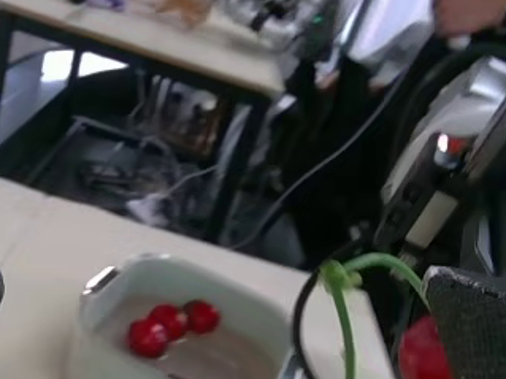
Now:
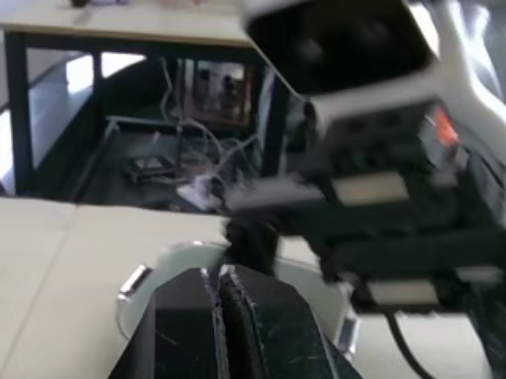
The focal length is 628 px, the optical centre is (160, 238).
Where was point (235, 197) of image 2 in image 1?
moved
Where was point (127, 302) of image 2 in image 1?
[91, 298]
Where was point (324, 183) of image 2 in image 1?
moved
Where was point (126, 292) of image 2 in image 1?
[91, 289]
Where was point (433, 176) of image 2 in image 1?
moved
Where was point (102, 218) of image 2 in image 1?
[68, 212]
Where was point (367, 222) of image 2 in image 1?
moved
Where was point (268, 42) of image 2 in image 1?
moved
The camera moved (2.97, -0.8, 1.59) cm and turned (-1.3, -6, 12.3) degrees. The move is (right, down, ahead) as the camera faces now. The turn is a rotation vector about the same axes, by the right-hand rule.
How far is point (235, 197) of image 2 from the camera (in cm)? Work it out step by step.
Same point in image 1: it moved, so can't triangulate
Depth ≈ 20.4 cm
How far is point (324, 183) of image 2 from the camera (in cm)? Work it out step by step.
Same point in image 1: it moved, so can't triangulate
Depth ≈ 18.3 cm
